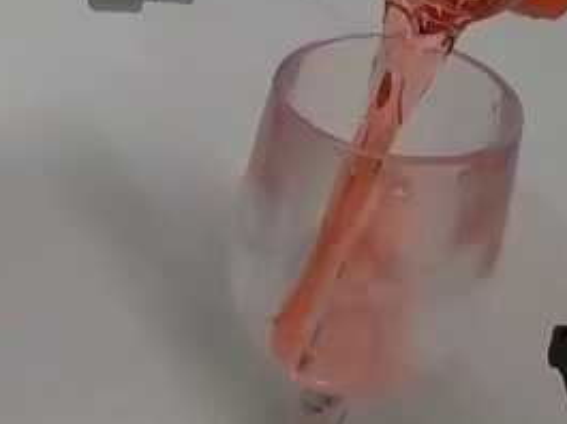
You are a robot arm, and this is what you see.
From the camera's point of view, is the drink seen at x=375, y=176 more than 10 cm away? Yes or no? Yes
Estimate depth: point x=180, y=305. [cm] 37.1 cm
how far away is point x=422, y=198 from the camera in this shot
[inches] 7.2 in
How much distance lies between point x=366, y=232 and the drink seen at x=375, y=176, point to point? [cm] 1.5 cm
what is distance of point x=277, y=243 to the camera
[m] 0.202 m
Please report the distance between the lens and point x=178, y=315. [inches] 14.4 in
